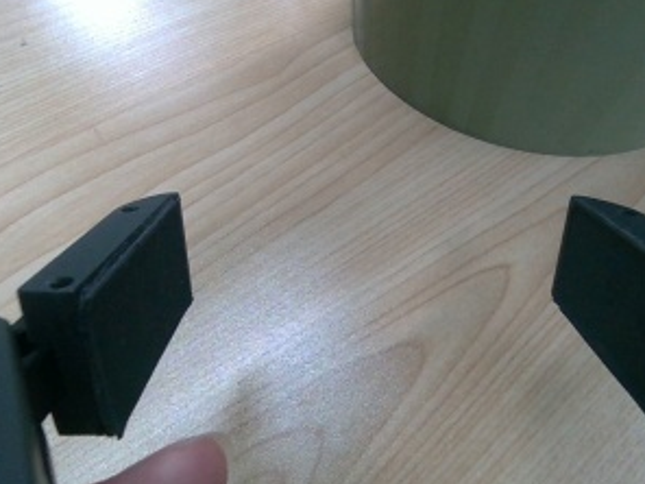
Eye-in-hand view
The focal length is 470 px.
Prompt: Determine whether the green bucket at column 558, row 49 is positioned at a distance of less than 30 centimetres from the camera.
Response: Yes

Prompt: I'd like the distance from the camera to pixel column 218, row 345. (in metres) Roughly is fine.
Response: 0.14 metres

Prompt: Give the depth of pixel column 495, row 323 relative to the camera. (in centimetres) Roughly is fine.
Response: 14 centimetres

